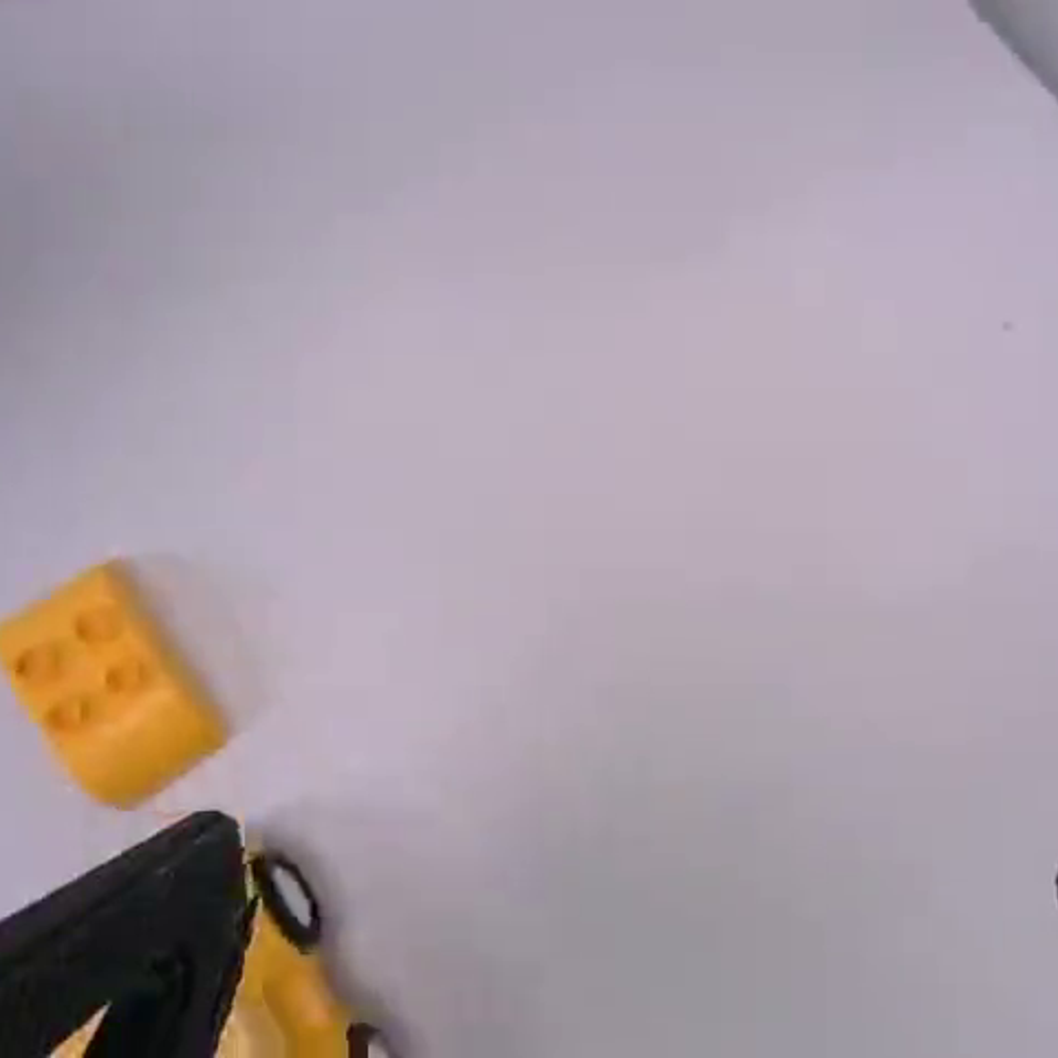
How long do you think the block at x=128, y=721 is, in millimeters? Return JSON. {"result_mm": 58}
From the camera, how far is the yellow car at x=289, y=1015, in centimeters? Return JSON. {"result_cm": 19.8}
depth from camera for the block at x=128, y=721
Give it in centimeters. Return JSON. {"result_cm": 21.7}
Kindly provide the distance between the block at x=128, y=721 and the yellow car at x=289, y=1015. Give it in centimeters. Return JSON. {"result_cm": 8.3}
